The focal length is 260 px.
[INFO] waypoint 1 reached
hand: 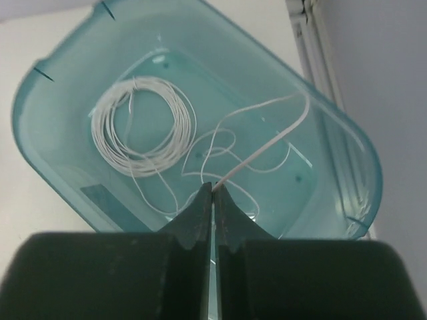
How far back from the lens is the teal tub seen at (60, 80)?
29cm
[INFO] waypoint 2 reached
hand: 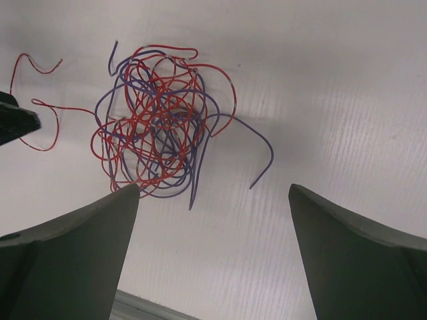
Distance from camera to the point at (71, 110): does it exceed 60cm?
no
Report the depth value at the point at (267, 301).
25cm
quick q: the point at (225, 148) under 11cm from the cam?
no
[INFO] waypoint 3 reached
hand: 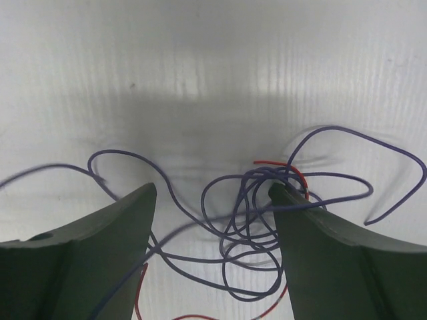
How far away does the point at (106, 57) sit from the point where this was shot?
13cm
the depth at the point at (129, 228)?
11cm
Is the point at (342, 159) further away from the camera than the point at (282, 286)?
no
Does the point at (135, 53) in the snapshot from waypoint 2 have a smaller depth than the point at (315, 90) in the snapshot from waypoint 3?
no
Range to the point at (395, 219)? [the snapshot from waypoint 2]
20cm
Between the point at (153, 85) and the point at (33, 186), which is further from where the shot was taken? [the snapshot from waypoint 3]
the point at (33, 186)
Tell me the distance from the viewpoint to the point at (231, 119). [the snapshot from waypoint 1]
35cm
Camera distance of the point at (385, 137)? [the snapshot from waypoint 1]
32cm
